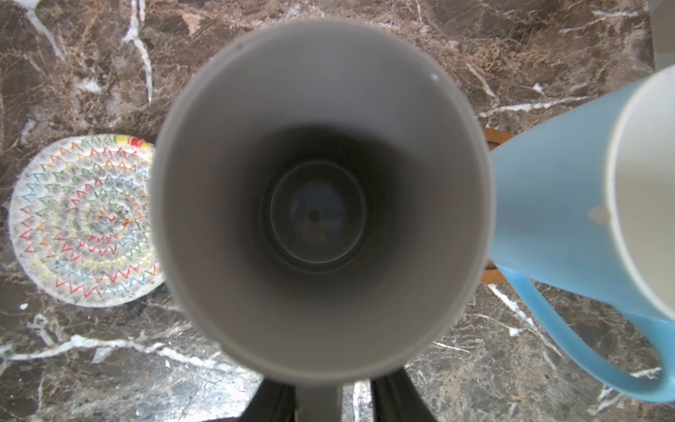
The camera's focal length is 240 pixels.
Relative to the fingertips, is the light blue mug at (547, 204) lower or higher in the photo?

higher

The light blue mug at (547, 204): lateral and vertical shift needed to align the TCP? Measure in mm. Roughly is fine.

83 right and 48 up

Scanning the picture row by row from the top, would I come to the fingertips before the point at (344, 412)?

yes

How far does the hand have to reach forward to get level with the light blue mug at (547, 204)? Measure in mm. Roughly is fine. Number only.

21

